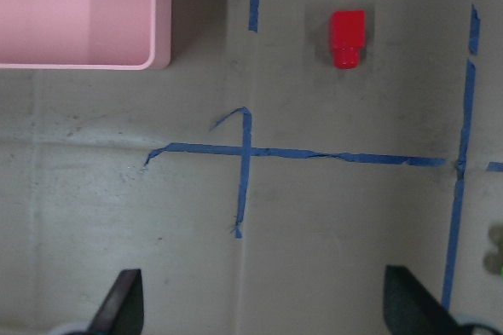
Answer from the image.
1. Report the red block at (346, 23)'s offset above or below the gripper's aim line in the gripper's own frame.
up: 14.2 centimetres
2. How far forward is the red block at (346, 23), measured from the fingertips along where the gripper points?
25.8 centimetres
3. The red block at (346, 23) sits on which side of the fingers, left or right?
right
